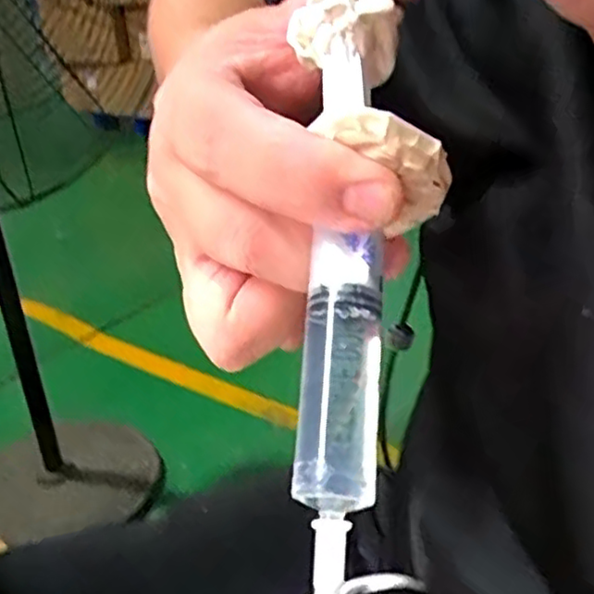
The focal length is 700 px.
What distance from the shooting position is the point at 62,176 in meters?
1.250

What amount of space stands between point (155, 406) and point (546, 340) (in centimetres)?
160.3

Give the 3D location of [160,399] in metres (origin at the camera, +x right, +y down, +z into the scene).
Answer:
(-0.340, 0.255, 1.753)

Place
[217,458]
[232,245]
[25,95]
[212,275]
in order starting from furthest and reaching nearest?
1. [217,458]
2. [25,95]
3. [212,275]
4. [232,245]

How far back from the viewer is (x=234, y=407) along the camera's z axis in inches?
71.32

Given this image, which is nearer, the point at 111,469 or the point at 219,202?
the point at 219,202

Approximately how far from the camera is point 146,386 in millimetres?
1753

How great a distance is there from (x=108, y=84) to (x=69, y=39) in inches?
5.43

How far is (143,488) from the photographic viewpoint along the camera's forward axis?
153.0cm

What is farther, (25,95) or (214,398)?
(214,398)

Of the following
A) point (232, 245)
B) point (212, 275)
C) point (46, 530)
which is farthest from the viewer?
point (46, 530)

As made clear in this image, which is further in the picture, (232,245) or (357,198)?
(232,245)

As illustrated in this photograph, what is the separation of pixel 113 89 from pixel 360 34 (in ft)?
3.927

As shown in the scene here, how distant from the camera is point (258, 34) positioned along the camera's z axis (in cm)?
19.2

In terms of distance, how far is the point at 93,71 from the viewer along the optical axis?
120.7 centimetres

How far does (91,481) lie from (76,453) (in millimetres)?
69

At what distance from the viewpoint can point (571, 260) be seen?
0.645 feet

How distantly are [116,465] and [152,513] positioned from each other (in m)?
0.165

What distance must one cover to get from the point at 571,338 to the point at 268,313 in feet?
0.281

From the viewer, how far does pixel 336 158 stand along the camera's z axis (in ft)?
0.467

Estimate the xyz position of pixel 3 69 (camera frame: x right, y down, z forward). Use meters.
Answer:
(-0.435, -0.336, 1.026)

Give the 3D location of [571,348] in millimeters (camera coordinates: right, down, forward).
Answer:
(77, 14, 199)

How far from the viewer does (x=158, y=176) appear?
19.2 cm
